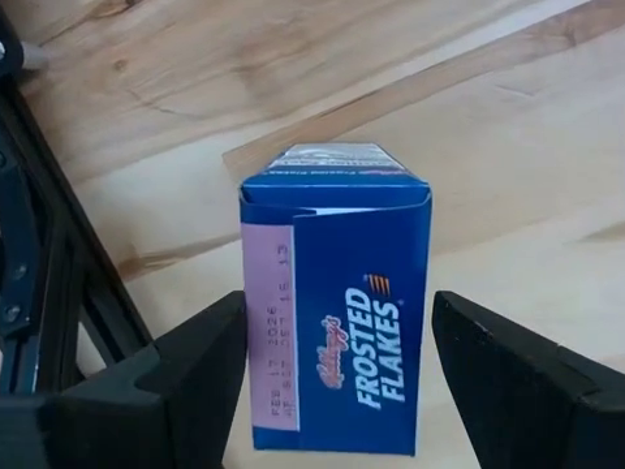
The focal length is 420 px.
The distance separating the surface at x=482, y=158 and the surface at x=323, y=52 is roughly 9.2 centimeters.
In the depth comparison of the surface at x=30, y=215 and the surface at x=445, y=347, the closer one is the surface at x=445, y=347.
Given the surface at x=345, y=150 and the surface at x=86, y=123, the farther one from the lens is the surface at x=86, y=123.
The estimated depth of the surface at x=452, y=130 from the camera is 20.4 centimeters.
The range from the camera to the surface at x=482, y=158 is 20.7 centimeters.
